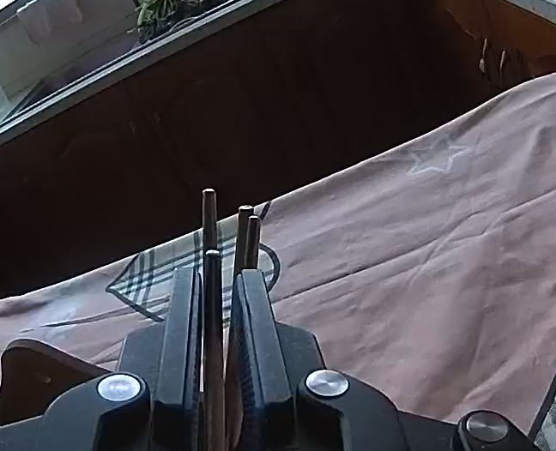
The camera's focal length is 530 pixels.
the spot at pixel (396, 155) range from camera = 49.4 centimeters
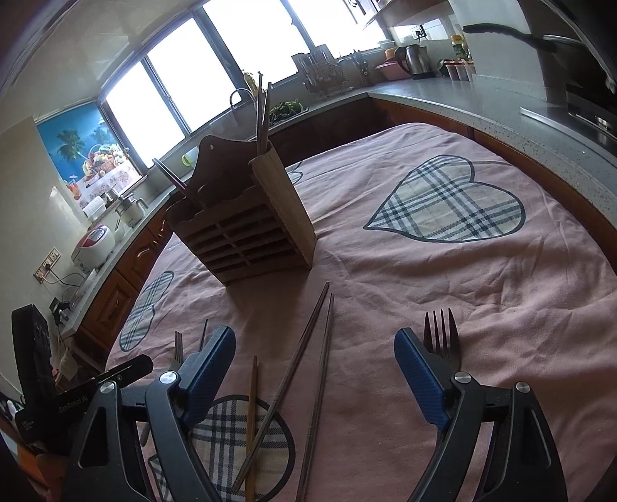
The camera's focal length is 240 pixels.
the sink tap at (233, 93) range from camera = 124.6 centimeters
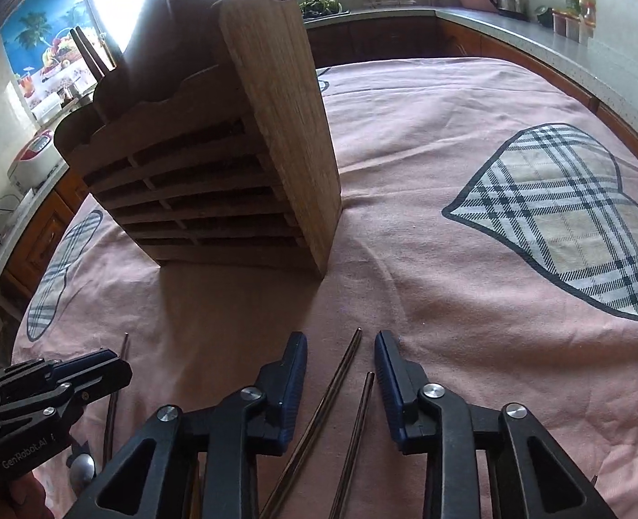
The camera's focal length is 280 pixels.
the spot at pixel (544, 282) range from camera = 11.0 centimeters
